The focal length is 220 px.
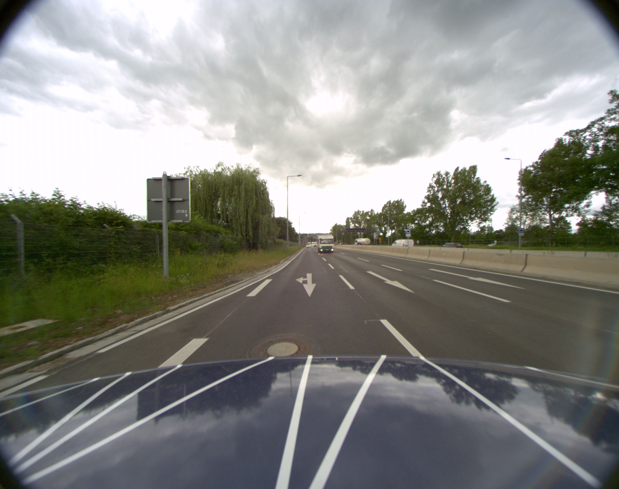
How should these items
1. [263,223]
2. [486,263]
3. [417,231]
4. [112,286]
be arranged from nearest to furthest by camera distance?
[112,286] < [486,263] < [263,223] < [417,231]

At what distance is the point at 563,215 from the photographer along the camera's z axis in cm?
3029

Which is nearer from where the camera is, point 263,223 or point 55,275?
point 55,275

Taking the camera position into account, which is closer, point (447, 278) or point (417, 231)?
point (447, 278)

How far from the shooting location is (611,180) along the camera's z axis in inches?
640

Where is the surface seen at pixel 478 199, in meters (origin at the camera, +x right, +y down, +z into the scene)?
(33.22, -9.47, 43.12)

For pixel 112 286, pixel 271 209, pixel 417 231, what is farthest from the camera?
pixel 417 231

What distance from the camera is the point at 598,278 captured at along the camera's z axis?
6458 millimetres

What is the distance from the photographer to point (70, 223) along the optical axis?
7.54 meters

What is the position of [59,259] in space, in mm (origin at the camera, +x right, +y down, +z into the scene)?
(-7890, 410, 6832)

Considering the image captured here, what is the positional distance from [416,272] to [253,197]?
18312 millimetres

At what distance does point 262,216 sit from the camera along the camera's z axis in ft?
82.4

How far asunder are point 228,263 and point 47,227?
292 inches

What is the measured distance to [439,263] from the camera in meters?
13.4

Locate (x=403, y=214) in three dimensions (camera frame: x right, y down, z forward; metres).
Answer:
(30.05, -10.46, 70.21)

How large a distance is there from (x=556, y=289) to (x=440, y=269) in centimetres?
508

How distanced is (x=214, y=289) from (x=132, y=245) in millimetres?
5532

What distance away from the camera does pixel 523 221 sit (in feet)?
123

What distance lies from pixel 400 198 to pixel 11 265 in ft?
273

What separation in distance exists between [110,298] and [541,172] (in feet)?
102

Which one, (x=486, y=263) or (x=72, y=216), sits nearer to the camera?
(x=72, y=216)

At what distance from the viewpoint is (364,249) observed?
34353 millimetres

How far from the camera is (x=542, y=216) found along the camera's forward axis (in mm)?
36689
